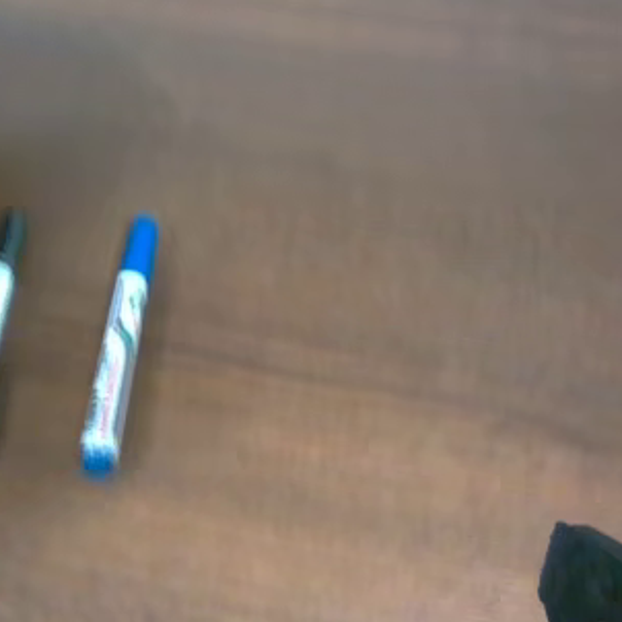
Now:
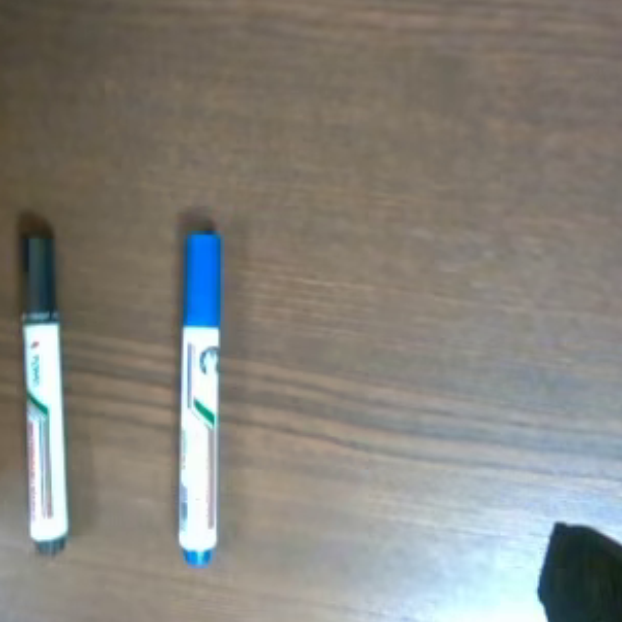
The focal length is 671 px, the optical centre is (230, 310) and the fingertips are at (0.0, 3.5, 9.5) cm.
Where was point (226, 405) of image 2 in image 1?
[144, 347]
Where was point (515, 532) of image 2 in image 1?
[397, 466]
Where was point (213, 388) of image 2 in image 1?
[136, 321]
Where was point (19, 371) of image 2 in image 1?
out of view
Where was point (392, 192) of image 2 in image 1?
[285, 221]
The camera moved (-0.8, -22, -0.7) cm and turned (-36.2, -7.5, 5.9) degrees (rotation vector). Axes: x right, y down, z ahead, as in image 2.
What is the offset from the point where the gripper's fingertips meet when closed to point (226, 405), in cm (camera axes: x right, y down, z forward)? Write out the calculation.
Same point in image 1: (144, 347)
Lens distortion: small
Without the rotation = (144, 347) rotated by (36.2, 7.5, -5.9) degrees = (207, -118)
Parallax in y = -118 − 405 = -523 px
Pixels from centre = -118 − 310 = -428 px
Depth = (focal length × move down − pixels from centre × move ahead) / parallax = (671 × (-22) − (-428) × (-0.7)) / (-523) = (-14762 − 299.6) / (-523) = -15061.6 / (-523) = 28.8 cm
Right of the camera = (x − centre x) × depth / focal length = (226 − 230) × 28.8 / 671 = -0.2 cm
Down from the camera = (y − centre y) × depth / focal length = (405 − 310) × 28.8 / 671 = 4.1 cm
Offset = (right, down, depth) − fingertips = (-0.2, 4.1, 28.8) − (0.0, 3.5, 9.5) = (-0.2, 0.6, 19.3) cm
Between the fingers? no
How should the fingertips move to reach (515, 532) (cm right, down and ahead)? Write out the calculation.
Same point in image 1: (397, 466)
Lens distortion: small
Without the rotation = (397, 466) rotated by (36.2, 7.5, -5.9) degrees = (505, -6)
Parallax in y = -6 − 532 = -538 px
Pixels from centre = -6 − 310 = -316 px
Depth = (focal length × move down − pixels from centre × move ahead) / parallax = (671 × (-22) − (-316) × (-0.7)) / (-538) = (-14762 − 221.2) / (-538) = -14983.2 / (-538) = 27.8 cm
Right of the camera ≈ 12.0 cm
Down from the camera ≈ 9.3 cm
Offset = (right, down, depth) − fingertips = (12.0, 9.3, 27.8) − (0.0, 3.5, 9.5) = (12.0, 5.8, 18.3) cm
Between the fingers? no
